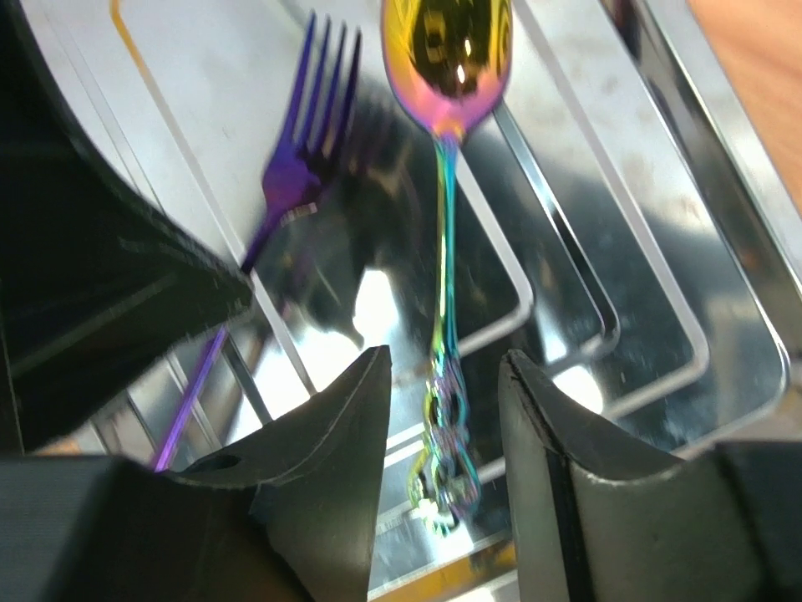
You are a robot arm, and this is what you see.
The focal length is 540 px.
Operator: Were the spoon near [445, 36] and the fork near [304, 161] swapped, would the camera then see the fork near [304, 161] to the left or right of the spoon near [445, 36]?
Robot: right
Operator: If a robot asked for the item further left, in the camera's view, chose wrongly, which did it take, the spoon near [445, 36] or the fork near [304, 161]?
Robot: the spoon
